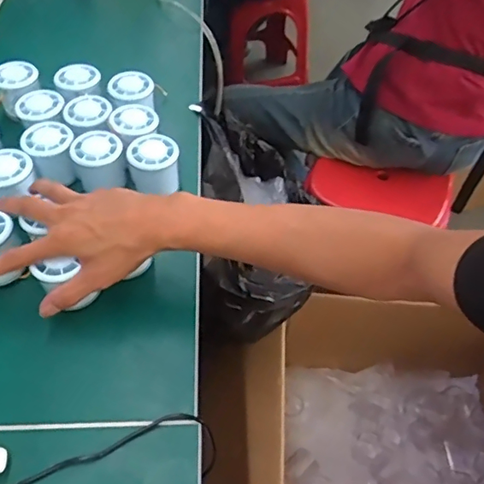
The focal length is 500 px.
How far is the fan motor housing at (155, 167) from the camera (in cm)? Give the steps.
Opposite edges: (154, 133), (154, 194)
Real size ≈ 7.0 cm
Size in the image = 194 − 133 = 61 px
Distance from the camera = focal length × real size ÷ size in the image = 500 × 7.0 ÷ 61 = 57.4 cm
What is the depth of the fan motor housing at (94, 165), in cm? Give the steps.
Opposite edges: (92, 130), (92, 191)
Real size ≈ 7.0 cm
Size in the image = 191 − 130 = 61 px
Distance from the camera = focal length × real size ÷ size in the image = 500 × 7.0 ÷ 61 = 57.4 cm
